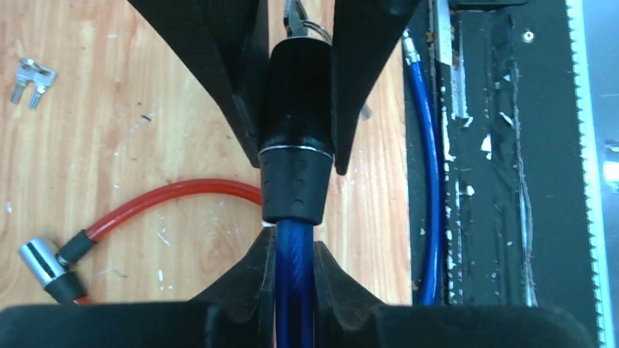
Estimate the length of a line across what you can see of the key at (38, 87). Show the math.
True size ~ 4.1 cm
Endpoints: (29, 107), (49, 68)
Size in the image = sqrt((49 - 29)**2 + (107 - 68)**2) = 44 px
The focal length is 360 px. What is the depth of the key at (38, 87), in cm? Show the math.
Distance = focal length * true size / size in the image = 360 * 4.1 / 44 = 33.5 cm
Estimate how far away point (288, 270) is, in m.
0.107
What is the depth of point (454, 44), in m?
0.321
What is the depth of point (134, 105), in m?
0.321
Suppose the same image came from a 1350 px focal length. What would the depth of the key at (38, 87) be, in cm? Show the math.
Distance = focal length * true size / size in the image = 1350 * 4.1 / 44 = 125.8 cm
